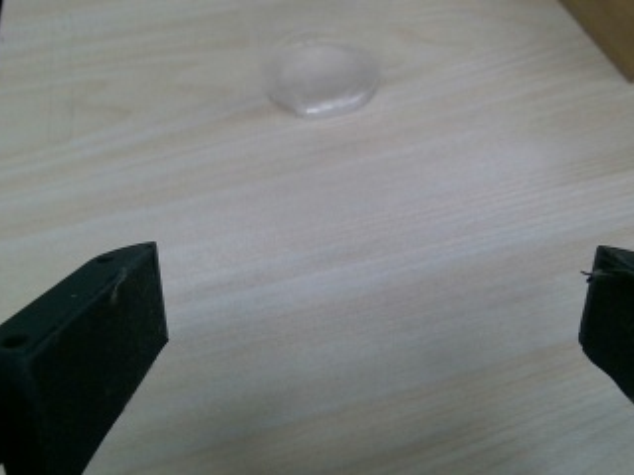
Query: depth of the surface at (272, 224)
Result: 14.3 cm
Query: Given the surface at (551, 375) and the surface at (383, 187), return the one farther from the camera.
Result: the surface at (383, 187)
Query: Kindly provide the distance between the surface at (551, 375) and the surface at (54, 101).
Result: 20.6 cm
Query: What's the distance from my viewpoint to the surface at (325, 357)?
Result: 12.0 cm
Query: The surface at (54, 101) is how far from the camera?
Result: 18.0 cm
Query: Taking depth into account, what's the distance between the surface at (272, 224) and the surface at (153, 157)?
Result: 5.5 cm
